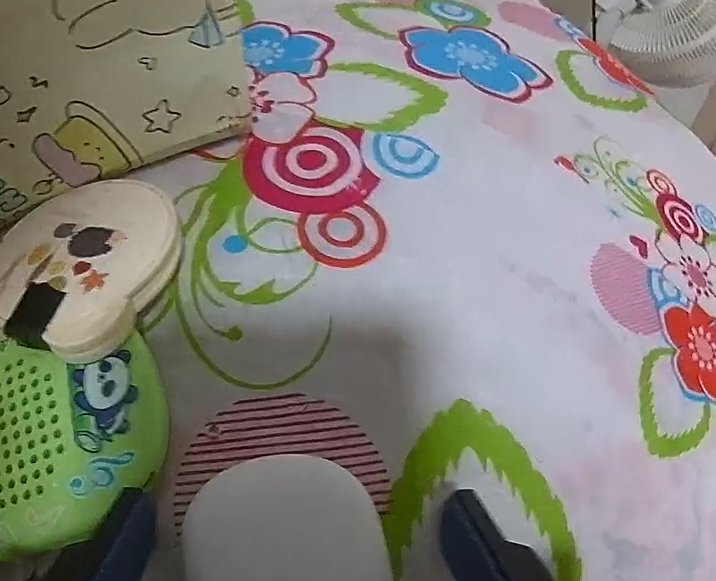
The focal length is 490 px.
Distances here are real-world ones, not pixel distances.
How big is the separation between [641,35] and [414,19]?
478mm

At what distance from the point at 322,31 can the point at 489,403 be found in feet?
0.728

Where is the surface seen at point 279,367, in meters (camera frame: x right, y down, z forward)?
(-0.022, 0.022, 0.136)

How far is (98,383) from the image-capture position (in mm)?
121

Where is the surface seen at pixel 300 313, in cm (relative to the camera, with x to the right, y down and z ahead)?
(-1.7, 0.7, 14.6)

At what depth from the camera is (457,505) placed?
0.324 ft

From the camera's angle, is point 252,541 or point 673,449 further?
point 673,449

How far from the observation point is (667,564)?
108 millimetres

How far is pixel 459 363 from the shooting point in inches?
5.51

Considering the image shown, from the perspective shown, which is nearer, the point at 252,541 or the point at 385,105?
the point at 252,541

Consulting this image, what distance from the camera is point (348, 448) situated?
0.408 feet

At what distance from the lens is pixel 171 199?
17.1cm

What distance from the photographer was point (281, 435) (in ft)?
0.410

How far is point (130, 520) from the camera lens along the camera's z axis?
0.269 ft

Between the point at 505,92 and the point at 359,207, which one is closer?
the point at 359,207

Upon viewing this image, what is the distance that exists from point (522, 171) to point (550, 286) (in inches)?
2.23

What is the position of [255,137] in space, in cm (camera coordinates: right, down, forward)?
(-4.1, -6.5, 19.3)

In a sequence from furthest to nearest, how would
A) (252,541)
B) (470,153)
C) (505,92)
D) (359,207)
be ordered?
(505,92), (470,153), (359,207), (252,541)

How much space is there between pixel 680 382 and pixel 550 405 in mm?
58

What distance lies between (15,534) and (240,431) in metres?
0.072

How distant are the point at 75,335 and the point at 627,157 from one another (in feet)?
0.789

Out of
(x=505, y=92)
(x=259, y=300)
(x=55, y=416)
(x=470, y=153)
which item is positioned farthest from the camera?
(x=505, y=92)

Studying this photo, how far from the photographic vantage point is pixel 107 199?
0.157 meters
